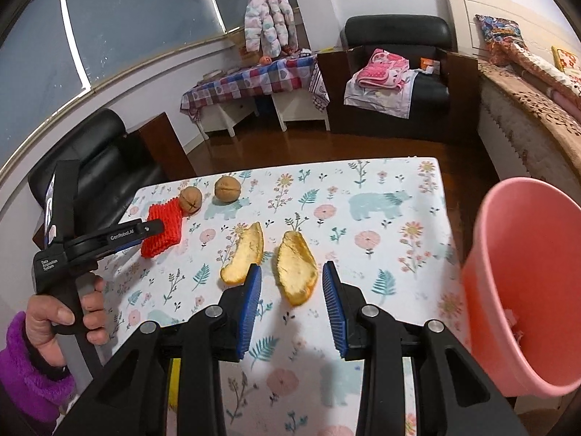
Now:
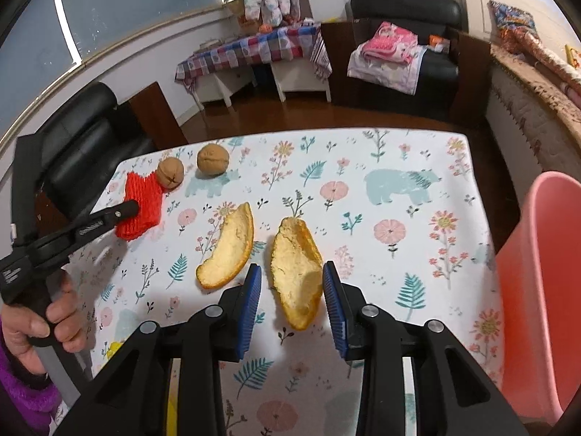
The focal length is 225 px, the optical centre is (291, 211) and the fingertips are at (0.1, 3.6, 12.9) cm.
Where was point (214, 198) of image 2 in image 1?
[229, 220]
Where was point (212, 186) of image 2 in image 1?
[227, 210]
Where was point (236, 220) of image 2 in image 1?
[249, 236]
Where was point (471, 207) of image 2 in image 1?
[435, 217]
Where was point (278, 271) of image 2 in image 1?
[283, 271]
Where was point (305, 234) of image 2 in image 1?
[301, 242]
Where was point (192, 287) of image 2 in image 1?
[214, 287]
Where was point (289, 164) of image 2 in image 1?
[290, 192]
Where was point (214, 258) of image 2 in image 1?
[232, 264]
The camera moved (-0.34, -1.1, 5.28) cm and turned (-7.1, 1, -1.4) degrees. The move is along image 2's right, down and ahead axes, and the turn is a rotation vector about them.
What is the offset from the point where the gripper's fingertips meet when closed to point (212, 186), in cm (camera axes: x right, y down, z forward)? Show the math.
Same point in image 1: (227, 210)
Lens distortion: too large to triangulate
Estimated depth: about 22.1 cm
Right of the camera: about -8.1 cm
Down from the camera: about -2.6 cm
From the fingertips = (right, down, depth) - fingertips = (-8.1, -2.6, 22.1) - (0.1, 3.6, 12.9) = (-8.2, -6.2, 9.2) cm
Between the fingers? no
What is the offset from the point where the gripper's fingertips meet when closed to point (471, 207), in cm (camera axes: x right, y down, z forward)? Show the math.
Same point in image 1: (435, 217)
Lens distortion: too large to triangulate
Estimated depth: about 13.2 cm
Right of the camera: about 13.8 cm
Down from the camera: about -0.3 cm
From the fingertips = (right, down, depth) - fingertips = (13.8, -0.3, 13.2) - (0.1, 3.6, 12.9) = (13.7, -3.9, 0.3) cm
Between the fingers? no
